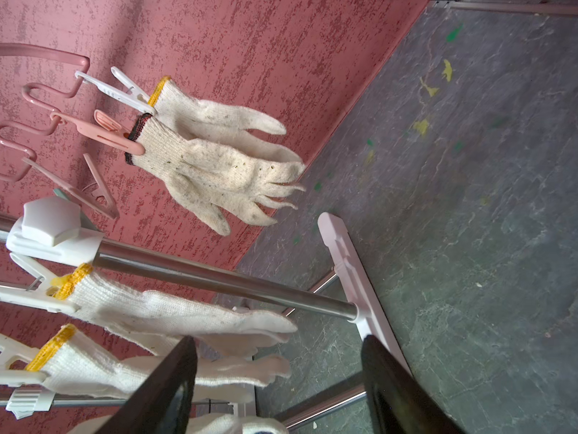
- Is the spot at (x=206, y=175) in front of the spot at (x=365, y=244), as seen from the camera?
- Yes
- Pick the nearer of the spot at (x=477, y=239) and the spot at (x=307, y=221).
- The spot at (x=477, y=239)
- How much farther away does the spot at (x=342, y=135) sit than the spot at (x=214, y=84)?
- ~3.2 inches
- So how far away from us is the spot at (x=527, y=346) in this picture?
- ~10.0 inches
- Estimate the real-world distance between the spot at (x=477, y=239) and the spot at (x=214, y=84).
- ~20.7 inches
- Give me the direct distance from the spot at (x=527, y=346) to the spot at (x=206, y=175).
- ~14.5 inches
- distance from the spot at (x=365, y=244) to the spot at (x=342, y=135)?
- ~10.7 inches
